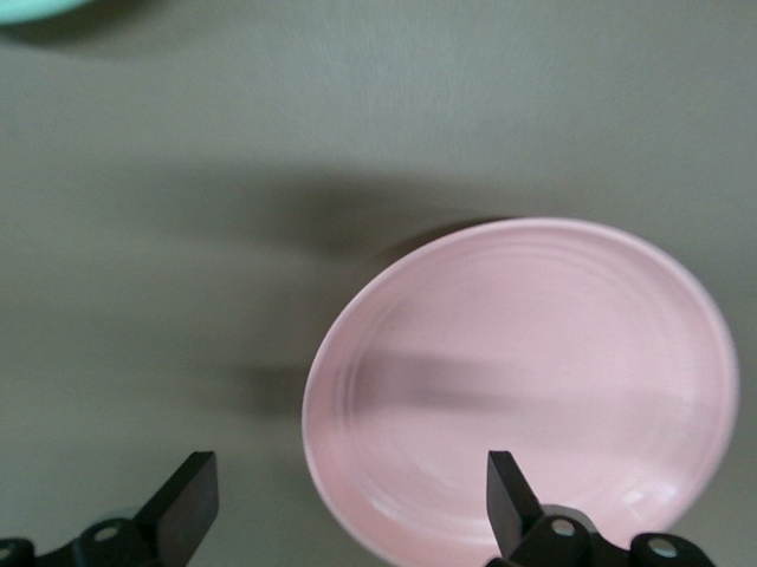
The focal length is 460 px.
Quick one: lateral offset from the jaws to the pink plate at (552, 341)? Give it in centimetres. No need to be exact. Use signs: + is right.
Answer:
+10
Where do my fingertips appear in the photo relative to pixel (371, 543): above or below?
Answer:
above
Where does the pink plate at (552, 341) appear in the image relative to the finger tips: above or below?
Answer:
above
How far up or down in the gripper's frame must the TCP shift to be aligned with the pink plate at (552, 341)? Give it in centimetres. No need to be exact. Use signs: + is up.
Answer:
+3
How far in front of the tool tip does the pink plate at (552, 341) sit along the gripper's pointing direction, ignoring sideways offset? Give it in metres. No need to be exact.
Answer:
0.07
